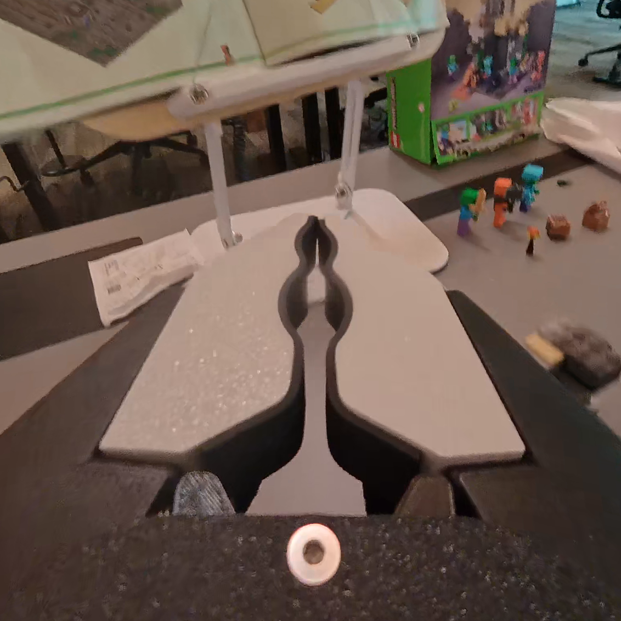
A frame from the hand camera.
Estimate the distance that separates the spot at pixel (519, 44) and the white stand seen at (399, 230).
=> ~30.0 cm
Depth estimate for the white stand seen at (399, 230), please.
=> ~43.0 cm
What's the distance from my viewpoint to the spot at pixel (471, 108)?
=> ~50.6 cm
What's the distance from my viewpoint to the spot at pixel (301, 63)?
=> ~28.4 cm
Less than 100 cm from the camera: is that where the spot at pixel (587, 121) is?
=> Yes
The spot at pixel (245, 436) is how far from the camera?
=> ~6.9 cm
